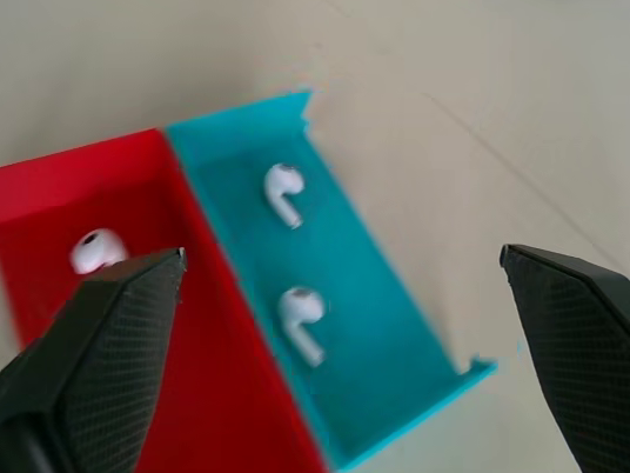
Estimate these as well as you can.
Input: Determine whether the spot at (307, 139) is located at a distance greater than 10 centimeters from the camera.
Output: yes
